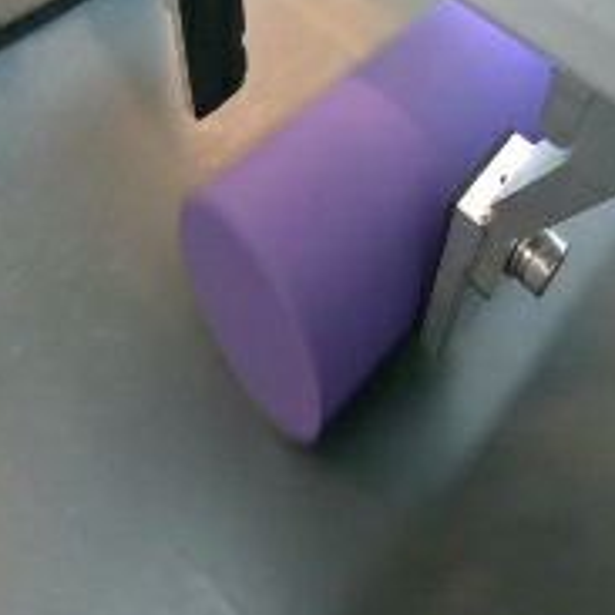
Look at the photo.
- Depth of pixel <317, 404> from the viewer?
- Depth: 11.0 centimeters.
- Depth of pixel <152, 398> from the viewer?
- Depth: 13.7 centimeters.
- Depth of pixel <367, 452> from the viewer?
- Depth: 13.3 centimeters.
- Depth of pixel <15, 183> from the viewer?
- Depth: 17.0 centimeters.
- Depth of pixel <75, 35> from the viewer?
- Depth: 20.7 centimeters.
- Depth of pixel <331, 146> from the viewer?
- Depth: 11.7 centimeters.
